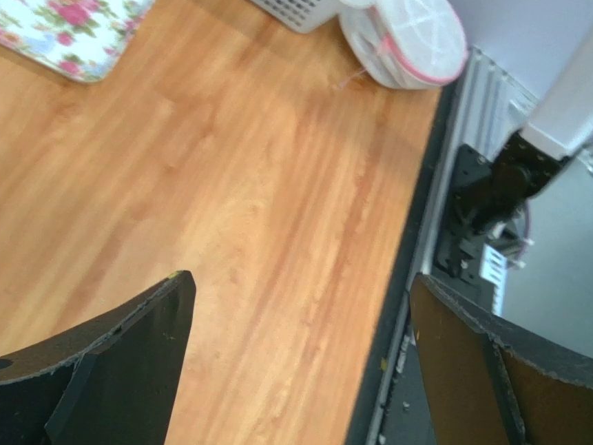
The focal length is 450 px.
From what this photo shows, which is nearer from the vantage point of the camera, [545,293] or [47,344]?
[47,344]

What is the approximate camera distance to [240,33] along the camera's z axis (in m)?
0.514

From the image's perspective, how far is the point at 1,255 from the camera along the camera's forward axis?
1.114 feet

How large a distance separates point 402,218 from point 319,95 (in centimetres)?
17.9

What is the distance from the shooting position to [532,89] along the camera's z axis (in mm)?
760

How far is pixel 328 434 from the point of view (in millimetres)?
411

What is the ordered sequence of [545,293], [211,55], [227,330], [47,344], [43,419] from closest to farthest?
[43,419]
[47,344]
[227,330]
[211,55]
[545,293]

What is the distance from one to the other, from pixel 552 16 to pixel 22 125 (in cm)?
70.9

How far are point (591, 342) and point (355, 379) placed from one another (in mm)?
408

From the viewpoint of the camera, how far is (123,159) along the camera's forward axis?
0.406 m

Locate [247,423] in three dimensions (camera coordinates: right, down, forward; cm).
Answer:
(-4.2, 17.3, 38.1)

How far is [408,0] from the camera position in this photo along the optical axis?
21.36 inches

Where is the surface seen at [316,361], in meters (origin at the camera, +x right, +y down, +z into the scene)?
(0.019, 0.134, 0.428)

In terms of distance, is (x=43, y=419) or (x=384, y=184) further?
(x=384, y=184)

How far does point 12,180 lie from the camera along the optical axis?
359 mm

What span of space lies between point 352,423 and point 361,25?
1.458 feet

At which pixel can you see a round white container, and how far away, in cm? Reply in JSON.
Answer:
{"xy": [411, 33], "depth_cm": 53.4}

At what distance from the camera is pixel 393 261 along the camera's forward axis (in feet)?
1.679
